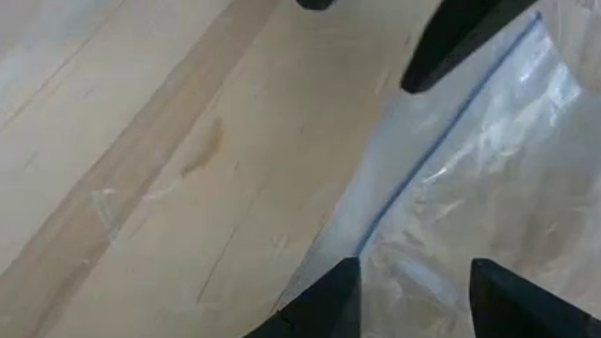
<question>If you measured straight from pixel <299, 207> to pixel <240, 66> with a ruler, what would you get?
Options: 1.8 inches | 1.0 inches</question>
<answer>1.8 inches</answer>
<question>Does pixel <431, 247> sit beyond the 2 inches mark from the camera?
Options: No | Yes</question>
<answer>Yes</answer>
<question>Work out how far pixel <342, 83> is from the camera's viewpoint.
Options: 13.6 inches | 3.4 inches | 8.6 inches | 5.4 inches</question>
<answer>5.4 inches</answer>
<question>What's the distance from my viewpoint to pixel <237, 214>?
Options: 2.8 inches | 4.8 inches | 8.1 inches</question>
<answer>4.8 inches</answer>
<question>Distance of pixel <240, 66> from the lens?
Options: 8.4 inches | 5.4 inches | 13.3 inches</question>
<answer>5.4 inches</answer>
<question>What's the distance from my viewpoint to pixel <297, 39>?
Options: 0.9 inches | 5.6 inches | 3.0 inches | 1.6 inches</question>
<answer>5.6 inches</answer>
